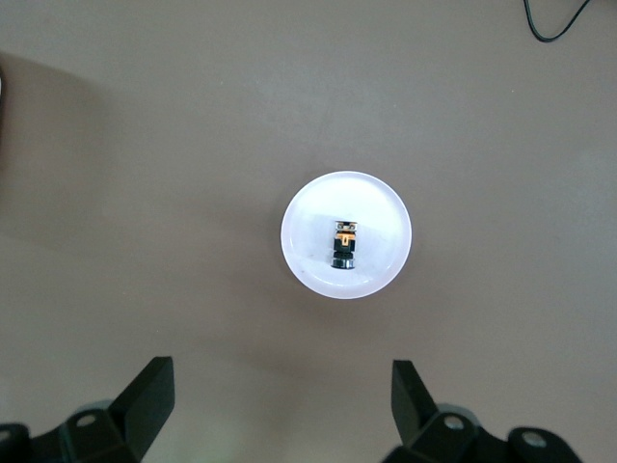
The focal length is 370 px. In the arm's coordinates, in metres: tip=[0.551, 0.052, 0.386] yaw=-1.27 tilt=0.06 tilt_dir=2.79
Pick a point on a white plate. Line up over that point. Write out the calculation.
White plate: at (352, 197)
Spot straight below the gripper: (311, 230)
Error right in the image ≈ 0.059 m
Error up in the image ≈ 0.048 m
Image right, in the arm's axes = (cos(yaw), sin(yaw)) = (cos(-1.27), sin(-1.27)) = (0.296, -0.955)
Image up, in the arm's axes = (-sin(yaw), cos(yaw)) = (0.955, 0.296)
Move = error right · image right + error up · image up = 0.059 · (0.296, -0.955) + 0.048 · (0.955, 0.296) = (0.063, -0.042) m
Goal = tip + move = (0.551, 0.052) + (0.063, -0.042) = (0.614, 0.010) m
Length of the move = √(0.063² + (-0.042)²) = 0.076 m
Lined up already (within 0.02 m)? 0.076 ≥ 0.02, so no
